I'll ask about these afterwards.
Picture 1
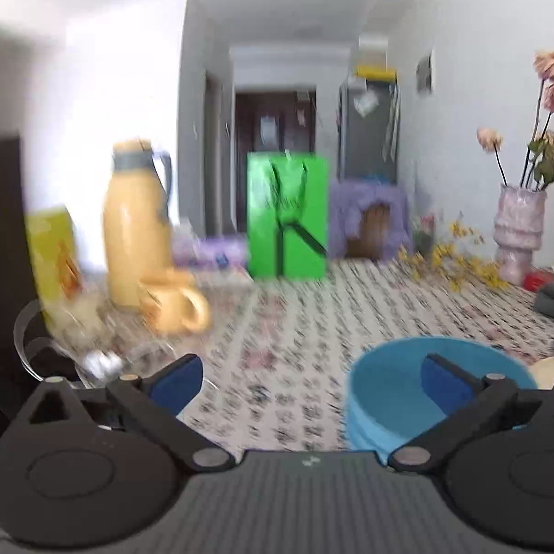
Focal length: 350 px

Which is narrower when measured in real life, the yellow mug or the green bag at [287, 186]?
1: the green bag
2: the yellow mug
2: the yellow mug

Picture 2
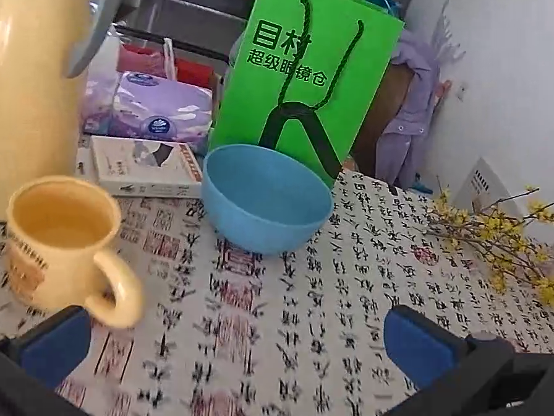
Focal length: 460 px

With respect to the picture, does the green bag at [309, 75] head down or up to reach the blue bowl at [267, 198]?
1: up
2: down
2: down

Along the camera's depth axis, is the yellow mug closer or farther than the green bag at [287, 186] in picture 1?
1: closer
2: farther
1: closer

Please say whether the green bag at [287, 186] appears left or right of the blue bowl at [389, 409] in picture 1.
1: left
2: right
1: left

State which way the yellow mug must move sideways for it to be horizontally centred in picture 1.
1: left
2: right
2: right

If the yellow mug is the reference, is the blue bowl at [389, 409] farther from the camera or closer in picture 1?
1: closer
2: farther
1: closer

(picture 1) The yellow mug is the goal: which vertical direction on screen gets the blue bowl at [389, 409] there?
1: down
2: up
2: up

